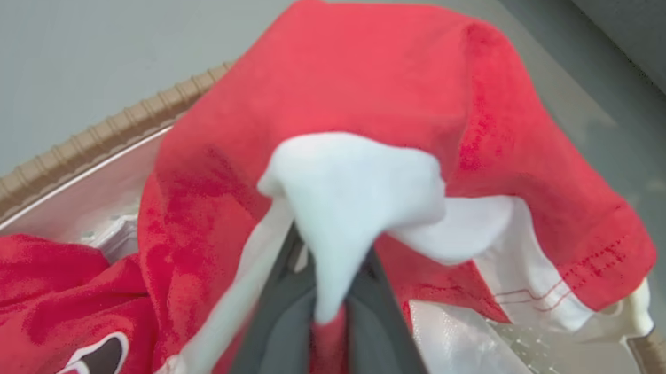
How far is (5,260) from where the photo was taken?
0.13 metres

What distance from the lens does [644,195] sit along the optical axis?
1.187 feet

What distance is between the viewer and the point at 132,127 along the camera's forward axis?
0.498ft

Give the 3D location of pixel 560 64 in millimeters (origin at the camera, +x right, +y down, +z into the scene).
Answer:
(202, -109, 386)

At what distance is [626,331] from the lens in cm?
15.5

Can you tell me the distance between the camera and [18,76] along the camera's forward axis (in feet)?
0.96

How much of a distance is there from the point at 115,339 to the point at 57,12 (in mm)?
285

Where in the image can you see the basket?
(42, 165)

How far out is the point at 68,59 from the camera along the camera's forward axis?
0.30 m

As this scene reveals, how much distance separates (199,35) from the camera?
32.8 cm

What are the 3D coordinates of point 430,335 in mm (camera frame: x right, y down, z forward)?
(50, 76, 222)

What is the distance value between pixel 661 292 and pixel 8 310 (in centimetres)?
42.0

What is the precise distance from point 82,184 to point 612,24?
386mm

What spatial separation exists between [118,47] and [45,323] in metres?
0.24

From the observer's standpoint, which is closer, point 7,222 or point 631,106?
point 7,222

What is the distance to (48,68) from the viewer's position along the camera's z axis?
0.30 m

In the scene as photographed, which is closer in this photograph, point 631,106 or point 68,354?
point 68,354
